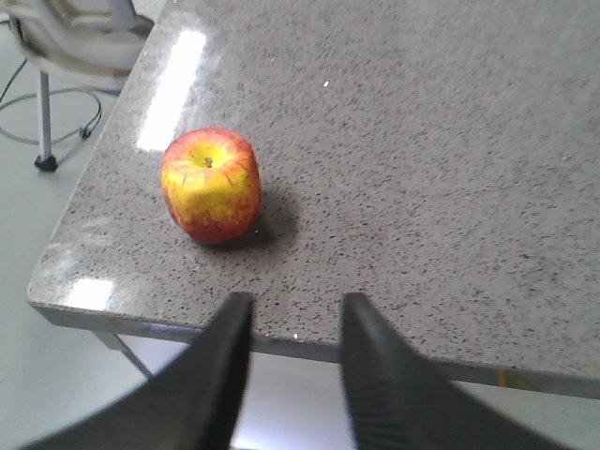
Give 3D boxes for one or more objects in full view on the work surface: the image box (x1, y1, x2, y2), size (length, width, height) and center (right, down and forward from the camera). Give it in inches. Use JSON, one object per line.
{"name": "red yellow apple", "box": [161, 128, 262, 243], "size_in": [2.5, 2.4, 2.6], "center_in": [-2.3, -0.9, 12.9]}

